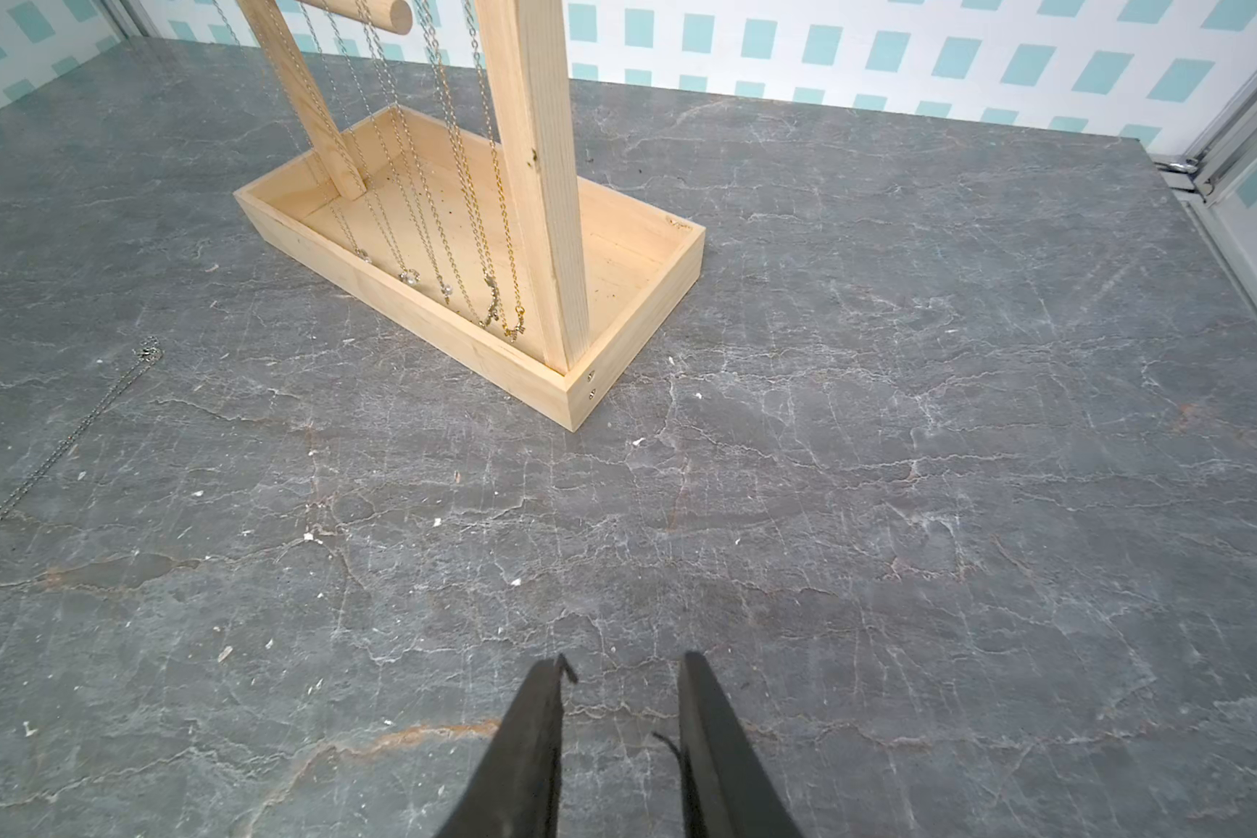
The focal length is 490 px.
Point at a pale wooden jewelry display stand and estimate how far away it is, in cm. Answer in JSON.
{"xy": [608, 258], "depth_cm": 36.3}
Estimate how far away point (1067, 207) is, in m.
0.40
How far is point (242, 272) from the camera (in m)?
0.36
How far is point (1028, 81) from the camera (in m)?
0.46
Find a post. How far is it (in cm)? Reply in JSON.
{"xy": [530, 46], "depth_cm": 15.4}
